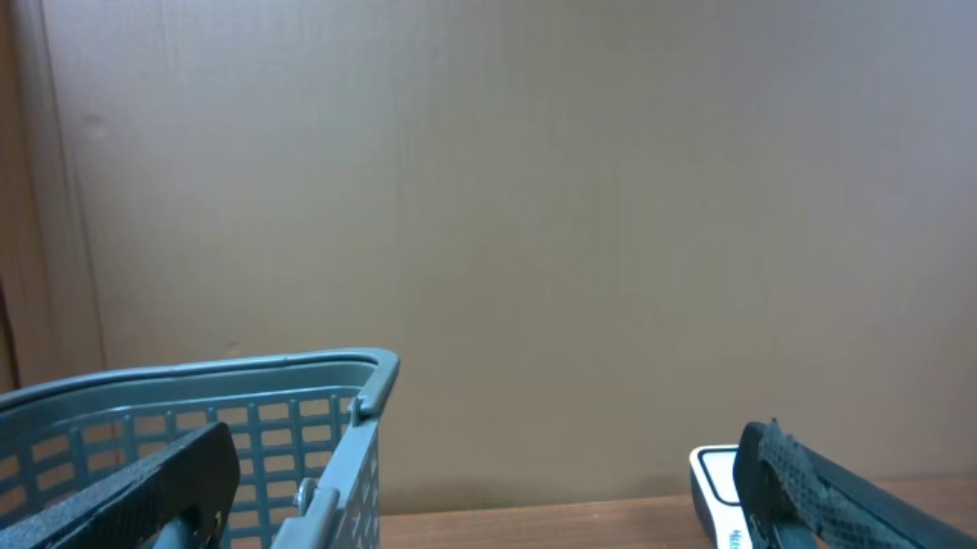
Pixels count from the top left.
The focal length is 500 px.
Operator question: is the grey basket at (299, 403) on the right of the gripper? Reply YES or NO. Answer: NO
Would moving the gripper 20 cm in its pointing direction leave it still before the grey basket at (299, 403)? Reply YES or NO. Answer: YES
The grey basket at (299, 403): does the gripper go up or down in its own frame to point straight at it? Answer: down
